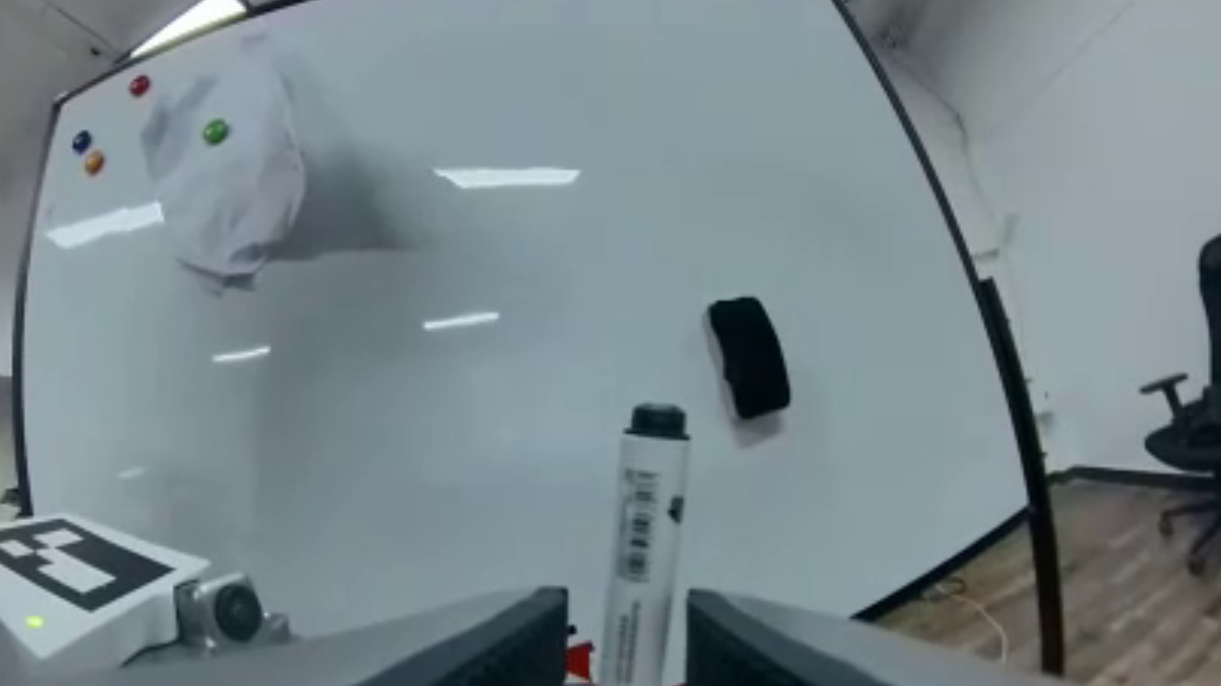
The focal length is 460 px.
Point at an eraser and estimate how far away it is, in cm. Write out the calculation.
Pixel: (751, 353)
Endpoints: (731, 300), (767, 422)
Span in the image = sqrt((767 - 731)^2 + (422 - 300)^2) = 127 px
Actual span: about 11.7 cm
Depth = focal length * actual span / span in the image = 460 * 11.7 / 127 = 42.4 cm
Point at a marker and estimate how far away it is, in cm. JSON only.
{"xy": [642, 596], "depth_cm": 10.2}
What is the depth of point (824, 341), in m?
0.465
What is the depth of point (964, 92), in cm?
210.5
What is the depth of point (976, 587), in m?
1.455
